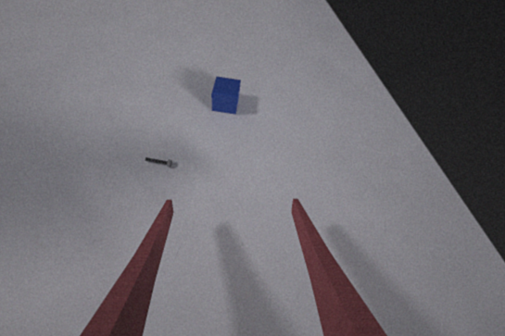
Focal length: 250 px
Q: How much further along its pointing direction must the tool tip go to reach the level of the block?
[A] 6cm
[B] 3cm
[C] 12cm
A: [C]
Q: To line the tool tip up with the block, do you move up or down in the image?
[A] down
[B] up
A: [B]
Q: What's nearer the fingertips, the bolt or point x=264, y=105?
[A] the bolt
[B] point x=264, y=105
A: [A]
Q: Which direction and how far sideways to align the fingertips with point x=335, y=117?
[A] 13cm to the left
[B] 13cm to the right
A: [B]
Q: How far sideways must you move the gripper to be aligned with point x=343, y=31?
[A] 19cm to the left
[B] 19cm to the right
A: [B]
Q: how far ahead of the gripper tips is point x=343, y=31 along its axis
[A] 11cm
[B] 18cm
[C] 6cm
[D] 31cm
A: [D]
